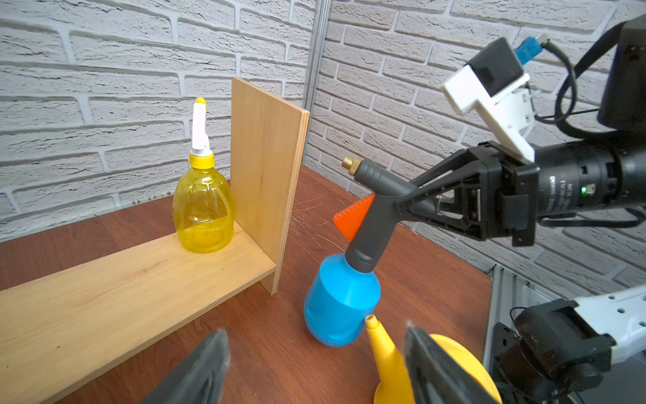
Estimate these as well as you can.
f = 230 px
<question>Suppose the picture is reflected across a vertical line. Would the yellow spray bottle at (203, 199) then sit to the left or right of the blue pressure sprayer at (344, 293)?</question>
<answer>Right</answer>
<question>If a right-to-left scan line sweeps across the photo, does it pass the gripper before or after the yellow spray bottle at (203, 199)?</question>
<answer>Before</answer>
